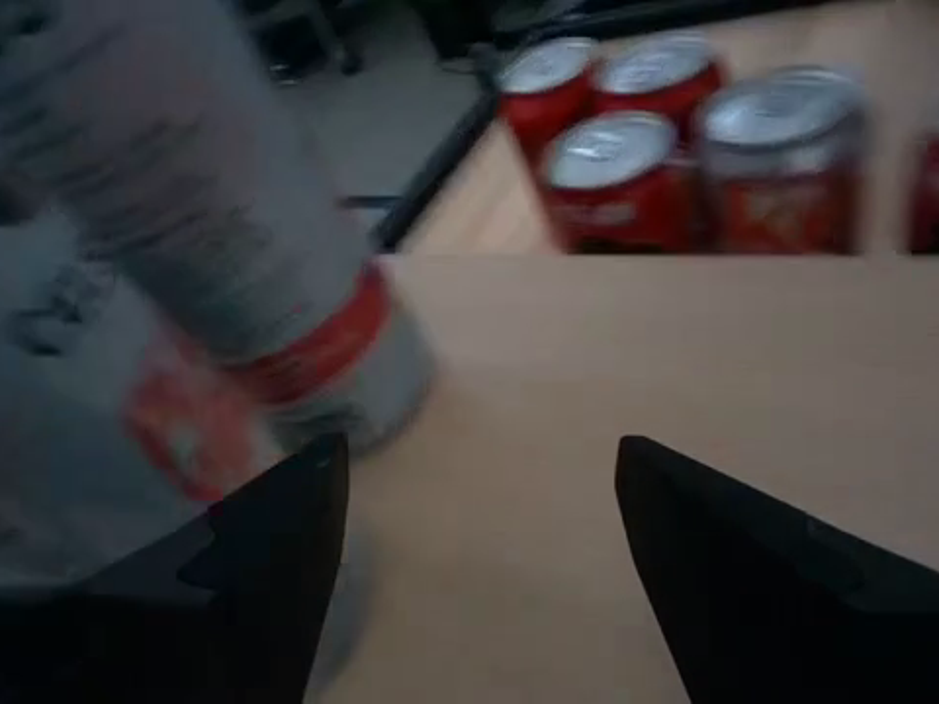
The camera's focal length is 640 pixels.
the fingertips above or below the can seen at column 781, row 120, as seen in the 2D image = below
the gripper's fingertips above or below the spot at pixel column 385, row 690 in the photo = above
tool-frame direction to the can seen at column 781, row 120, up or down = up
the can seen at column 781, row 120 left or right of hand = right
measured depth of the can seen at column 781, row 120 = 24.1cm
